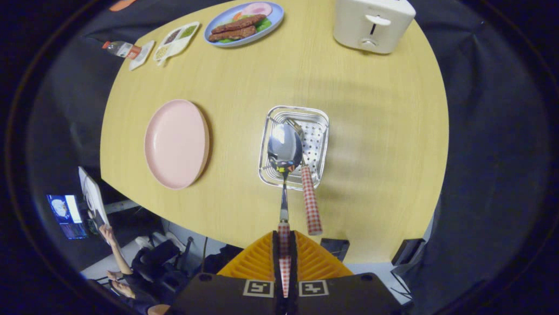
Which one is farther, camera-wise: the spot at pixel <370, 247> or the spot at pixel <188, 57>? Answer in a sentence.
Of the spot at pixel <370, 247> and the spot at pixel <188, 57>, the one sitting further away is the spot at pixel <188, 57>.
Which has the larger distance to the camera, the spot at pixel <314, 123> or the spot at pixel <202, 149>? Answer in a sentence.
Comparing the spot at pixel <314, 123> with the spot at pixel <202, 149>, the object at greater depth is the spot at pixel <202, 149>.
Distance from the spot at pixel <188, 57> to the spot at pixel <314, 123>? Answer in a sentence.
Measured in 3D, the distance from the spot at pixel <314, 123> to the spot at pixel <188, 57> is 39.7 cm.
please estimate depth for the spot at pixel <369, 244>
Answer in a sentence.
Seen from the camera, the spot at pixel <369, 244> lies at a depth of 28.4 cm.
